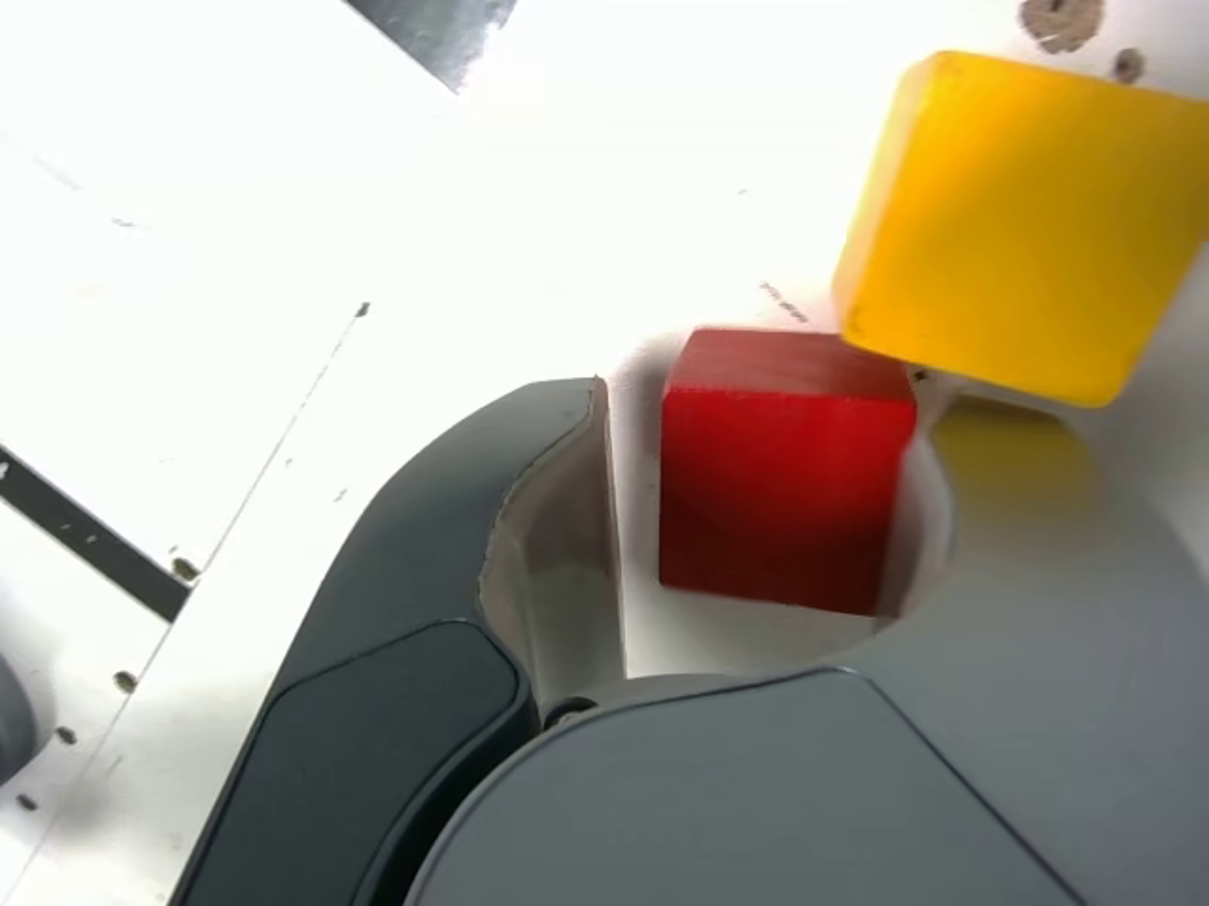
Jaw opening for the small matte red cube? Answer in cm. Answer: 3.7 cm
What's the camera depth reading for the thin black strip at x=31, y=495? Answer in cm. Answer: 22.9 cm
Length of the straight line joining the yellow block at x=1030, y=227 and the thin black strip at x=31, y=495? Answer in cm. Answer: 27.3 cm
